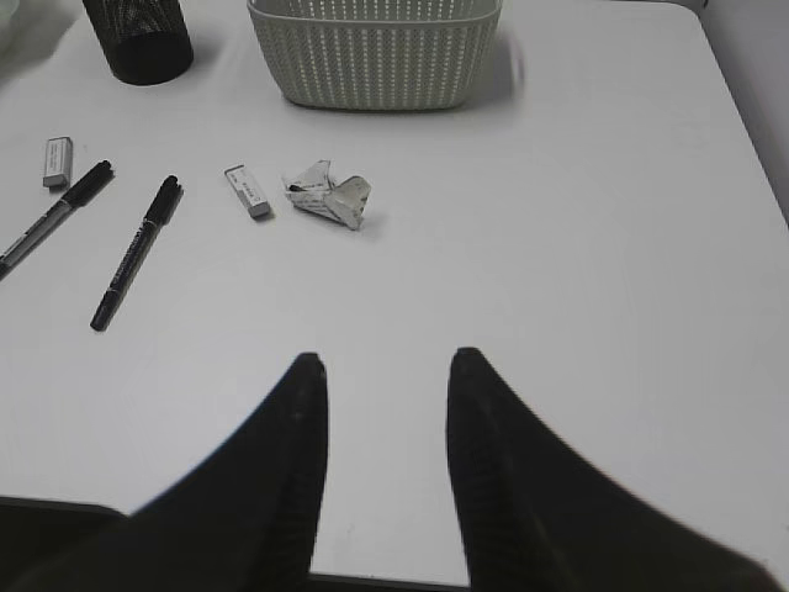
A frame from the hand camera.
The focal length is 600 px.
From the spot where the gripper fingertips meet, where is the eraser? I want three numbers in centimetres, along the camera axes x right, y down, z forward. (-11.2, -8.9, 34.0)
